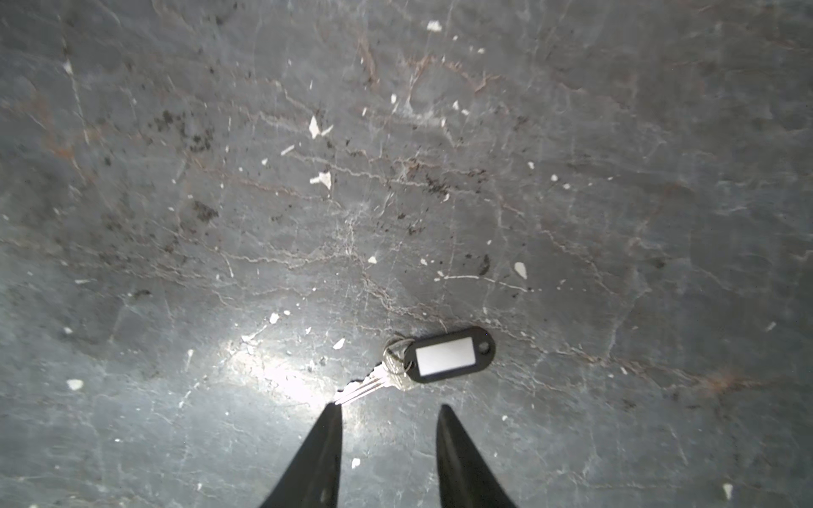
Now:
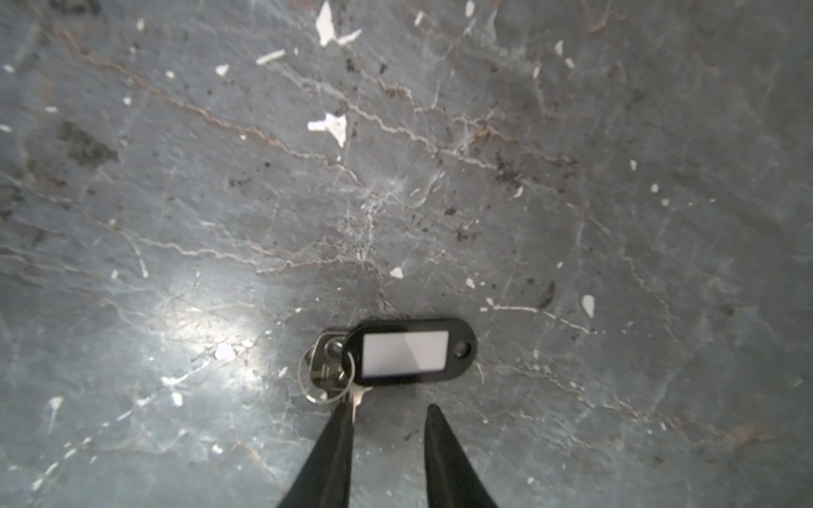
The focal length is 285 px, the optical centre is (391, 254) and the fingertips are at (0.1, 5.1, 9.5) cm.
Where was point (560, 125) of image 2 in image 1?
[467, 150]
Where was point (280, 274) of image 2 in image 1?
[302, 268]
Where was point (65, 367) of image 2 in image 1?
[195, 331]
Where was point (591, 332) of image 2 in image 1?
[528, 290]
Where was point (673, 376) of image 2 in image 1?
[619, 324]
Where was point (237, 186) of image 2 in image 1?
[275, 220]
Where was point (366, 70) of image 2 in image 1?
[338, 145]
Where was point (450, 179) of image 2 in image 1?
[397, 197]
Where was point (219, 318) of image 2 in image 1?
[270, 298]
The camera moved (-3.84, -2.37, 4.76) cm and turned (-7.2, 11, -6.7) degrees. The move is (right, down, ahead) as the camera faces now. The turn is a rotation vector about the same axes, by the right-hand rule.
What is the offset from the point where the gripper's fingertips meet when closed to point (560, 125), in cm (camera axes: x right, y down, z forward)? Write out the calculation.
In image 1: (467, 150)
Lens distortion: small
With the camera's turn undone = (467, 150) rotated by (7.2, -11, 6.7) degrees = (427, 119)
Shift in x = 427 - 560 = -133 px
Pixels from centre = 427 - 391 = 36 px
Depth = (focal length * move right - pixels from centre * move ahead) / shift = (285 * (-3.84) - 36 * 4.76) / (-133) = (-1094.4 - 171.36) / (-133) = -1265.76 / (-133) = 9.5 cm
Right of the camera: about 5.6 cm
Down from the camera: about -4.0 cm
Offset = (right, down, depth) - fingertips = (5.6, -4.0, 9.5) - (0.1, 5.1, 9.5) = (5.5, -9.1, 0.0) cm
If I closed now, would that point be between the fingertips? no
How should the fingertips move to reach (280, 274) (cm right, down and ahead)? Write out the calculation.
In image 1: (302, 268)
Lens distortion: small
With the camera's turn undone = (302, 268) rotated by (7.2, -11, 6.7) degrees = (238, 217)
Shift in y = 217 - 274 = -57 px
Pixels from centre = 217 - 254 = -37 px
Depth = (focal length * move down - pixels from centre * move ahead) / shift = (285 * (-2.37) - (-37) * 4.76) / (-57) = (-675.45 - (-176.12)) / (-57) = -499.33 / (-57) = 8.8 cm
Right of the camera = (x - centre x) * depth / focal length = (280 - 391) * 8.8 / 285 = -3.4 cm
Down from the camera = (y - centre y) * depth / focal length = (274 - 254) * 8.8 / 285 = 0.6 cm
Offset = (right, down, depth) - fingertips = (-3.4, 0.6, 8.8) - (0.1, 5.1, 9.5) = (-3.5, -4.5, -0.7) cm
If I closed now, would that point be between the fingertips? no
